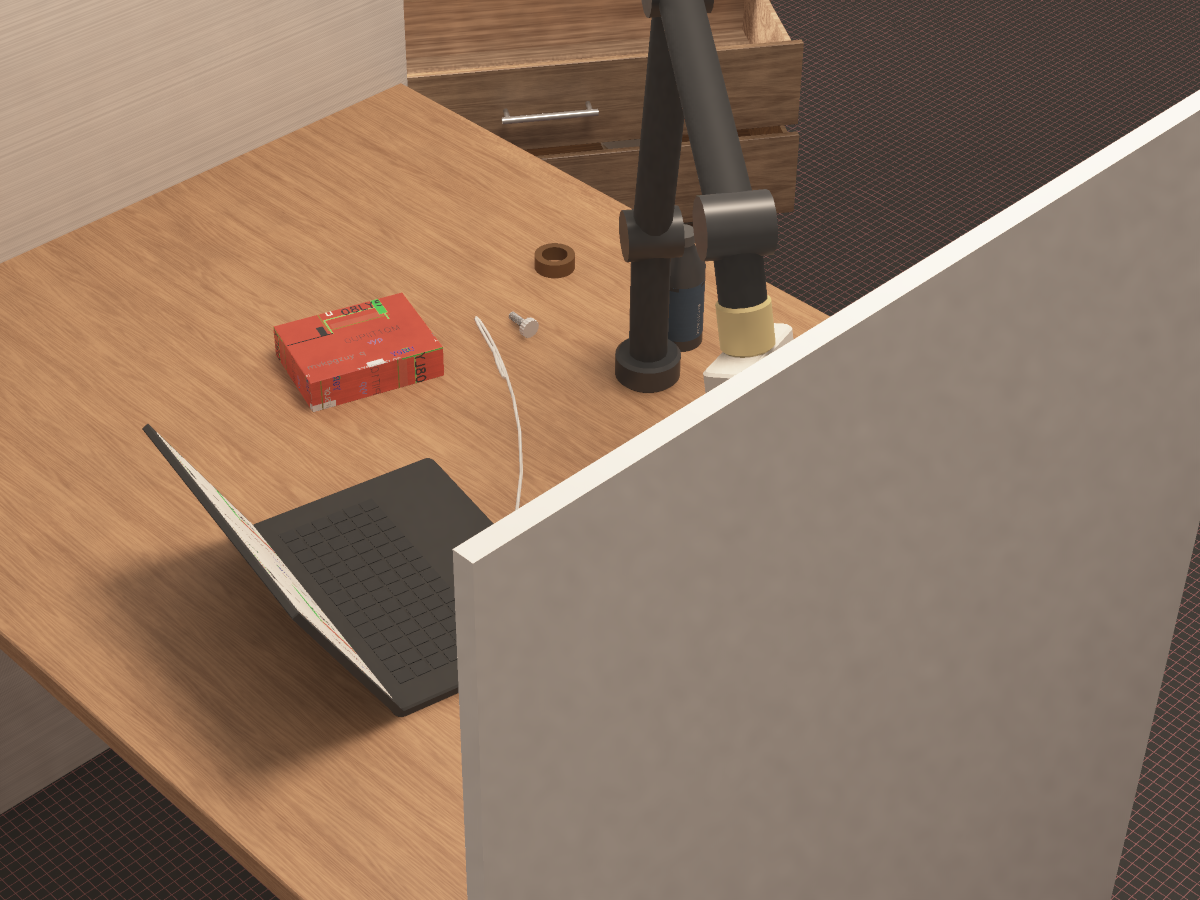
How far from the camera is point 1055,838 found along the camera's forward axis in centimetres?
253.6

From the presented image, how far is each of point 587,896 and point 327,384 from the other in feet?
2.911

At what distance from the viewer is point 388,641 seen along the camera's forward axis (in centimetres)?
220.1

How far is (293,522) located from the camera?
7.689 feet

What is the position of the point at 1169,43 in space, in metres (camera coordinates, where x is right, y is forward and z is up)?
(1.305, 5.065, 0.931)

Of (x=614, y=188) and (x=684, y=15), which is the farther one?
(x=614, y=188)

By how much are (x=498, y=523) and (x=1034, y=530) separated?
0.771 metres

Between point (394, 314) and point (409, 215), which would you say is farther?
point (409, 215)

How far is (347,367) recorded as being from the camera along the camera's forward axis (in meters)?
2.509

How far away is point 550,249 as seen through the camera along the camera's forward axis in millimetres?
2750

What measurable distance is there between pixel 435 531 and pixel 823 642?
0.587m

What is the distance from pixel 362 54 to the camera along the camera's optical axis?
302.7 cm

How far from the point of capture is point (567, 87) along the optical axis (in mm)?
3390

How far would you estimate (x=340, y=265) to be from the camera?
2747 mm

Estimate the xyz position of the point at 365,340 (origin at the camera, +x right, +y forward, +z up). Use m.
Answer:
(-0.271, 2.551, 0.126)

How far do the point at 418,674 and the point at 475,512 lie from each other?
25.1cm

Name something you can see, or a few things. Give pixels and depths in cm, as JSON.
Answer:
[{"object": "bolt", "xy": [525, 325], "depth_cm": 261.5}]

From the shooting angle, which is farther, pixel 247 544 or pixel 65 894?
pixel 65 894
